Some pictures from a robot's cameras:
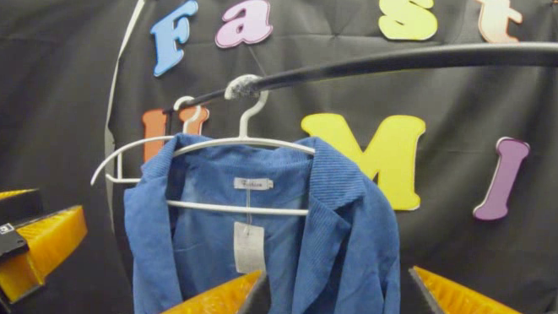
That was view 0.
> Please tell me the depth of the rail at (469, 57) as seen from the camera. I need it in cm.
about 13.4 cm
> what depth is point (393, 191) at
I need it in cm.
about 70.6 cm
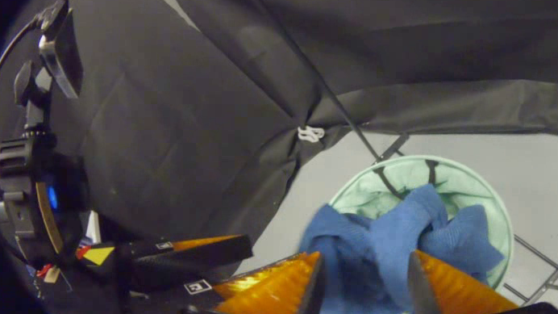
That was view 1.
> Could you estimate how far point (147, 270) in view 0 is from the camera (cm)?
about 33.6 cm
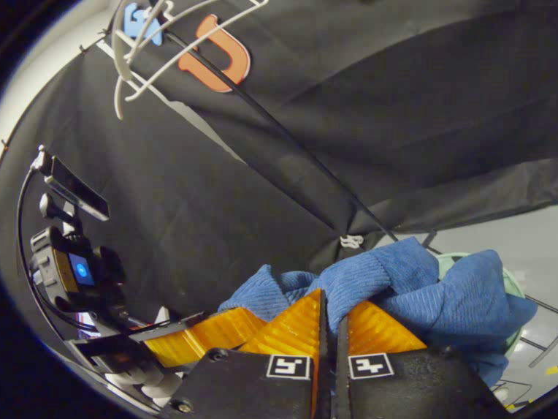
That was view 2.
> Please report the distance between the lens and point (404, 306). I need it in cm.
about 11.3 cm
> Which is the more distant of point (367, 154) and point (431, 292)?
point (367, 154)
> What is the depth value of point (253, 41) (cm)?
about 47.2 cm
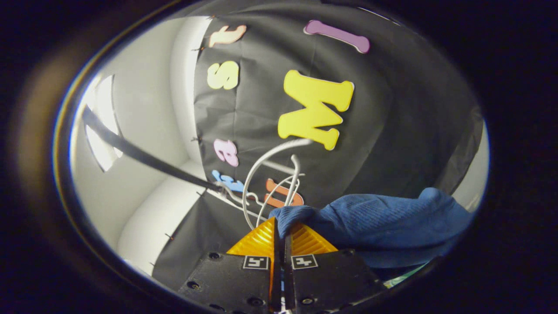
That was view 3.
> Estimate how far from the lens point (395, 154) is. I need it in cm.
about 46.4 cm
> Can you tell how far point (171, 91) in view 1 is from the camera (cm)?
about 80.4 cm
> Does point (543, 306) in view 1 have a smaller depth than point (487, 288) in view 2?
yes
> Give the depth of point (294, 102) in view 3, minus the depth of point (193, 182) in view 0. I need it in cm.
18.1 cm
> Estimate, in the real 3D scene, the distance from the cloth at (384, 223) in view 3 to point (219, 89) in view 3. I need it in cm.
about 93.6 cm
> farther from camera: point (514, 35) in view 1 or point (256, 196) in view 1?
point (256, 196) in view 1
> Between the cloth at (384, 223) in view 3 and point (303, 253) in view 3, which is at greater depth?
the cloth at (384, 223) in view 3
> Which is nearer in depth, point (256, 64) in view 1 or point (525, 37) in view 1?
point (525, 37) in view 1
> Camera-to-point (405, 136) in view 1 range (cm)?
about 76.0 cm
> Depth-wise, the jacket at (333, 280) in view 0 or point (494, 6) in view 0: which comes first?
the jacket at (333, 280) in view 0
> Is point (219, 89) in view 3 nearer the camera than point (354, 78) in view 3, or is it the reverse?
point (354, 78) in view 3
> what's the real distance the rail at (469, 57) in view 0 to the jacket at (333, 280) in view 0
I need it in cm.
about 33.0 cm
